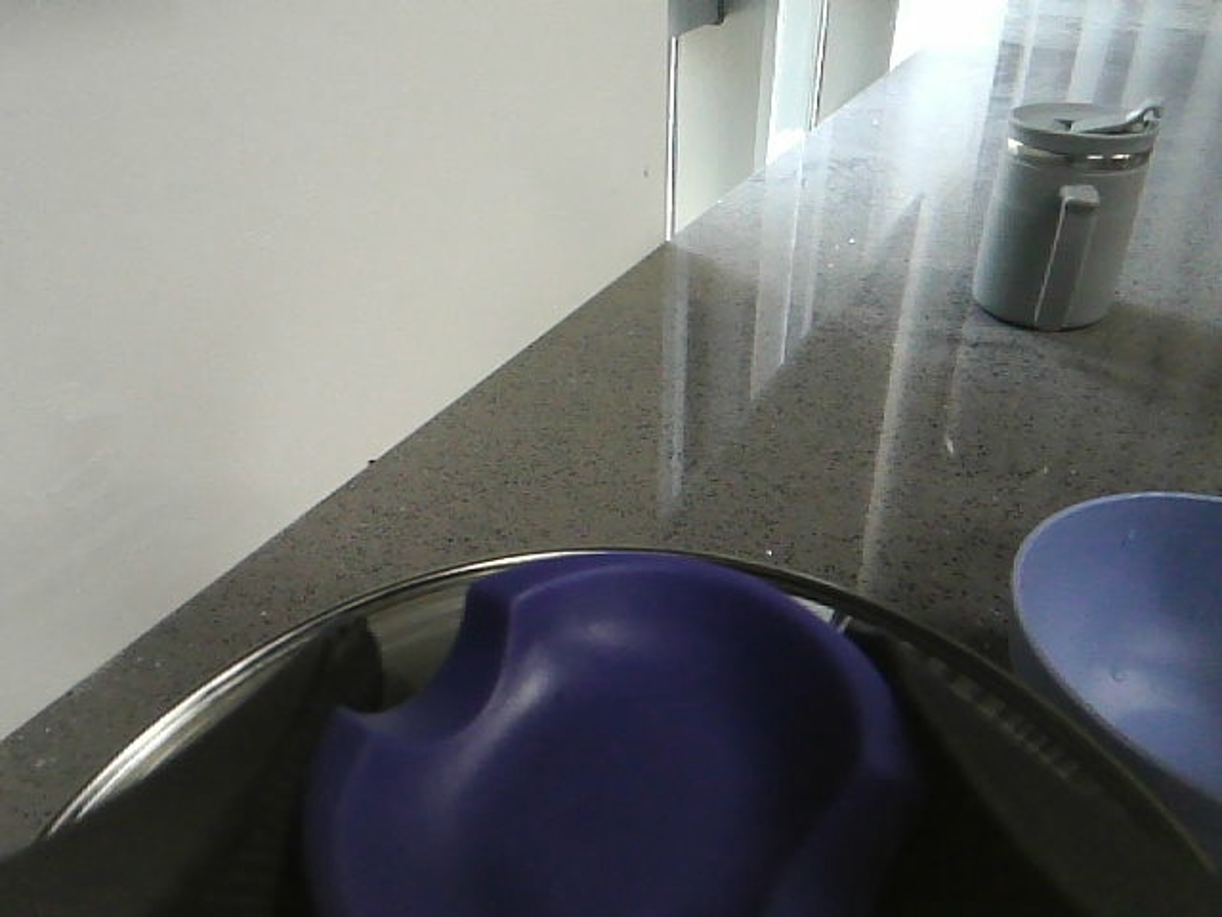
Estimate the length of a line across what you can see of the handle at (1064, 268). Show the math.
Real span: about 9.2 cm
Edge pixels: (1052, 329), (1082, 185)
Span in the image = sqrt((1082 - 1052)^2 + (329 - 185)^2) = 147 px
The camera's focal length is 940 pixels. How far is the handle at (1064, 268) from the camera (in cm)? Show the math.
Distance from the camera = focal length * real span / span in the image = 940 * 9.2 / 147 = 58.8 cm
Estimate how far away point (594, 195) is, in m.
0.62
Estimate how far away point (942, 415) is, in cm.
52.2
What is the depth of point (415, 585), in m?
0.19
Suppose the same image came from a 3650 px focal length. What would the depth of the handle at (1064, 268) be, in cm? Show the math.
Distance from the camera = focal length * real span / span in the image = 3650 * 9.2 / 147 = 228.4 cm
